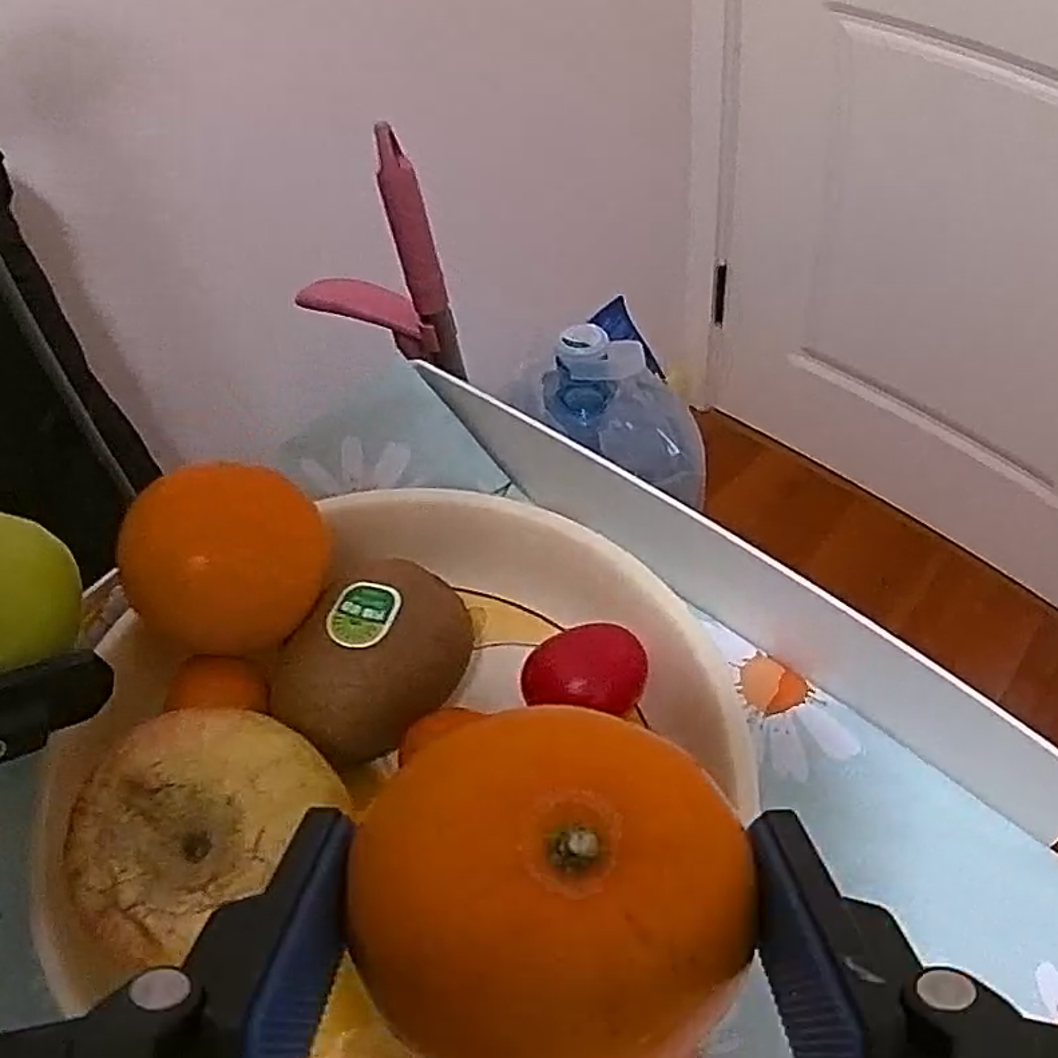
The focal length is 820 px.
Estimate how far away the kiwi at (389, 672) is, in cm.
22.5
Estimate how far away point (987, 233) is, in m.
0.834
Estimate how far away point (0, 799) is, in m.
0.233
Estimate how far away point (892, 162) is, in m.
0.863
